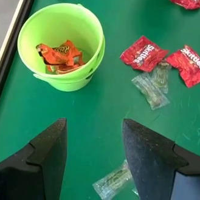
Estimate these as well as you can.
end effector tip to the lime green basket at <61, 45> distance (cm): 33.8
